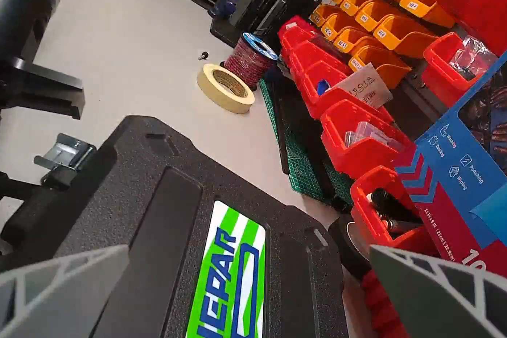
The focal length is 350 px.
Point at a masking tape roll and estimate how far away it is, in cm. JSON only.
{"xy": [218, 82], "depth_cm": 67.3}
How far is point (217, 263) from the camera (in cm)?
20.6
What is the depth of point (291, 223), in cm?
27.7
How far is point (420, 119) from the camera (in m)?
0.62
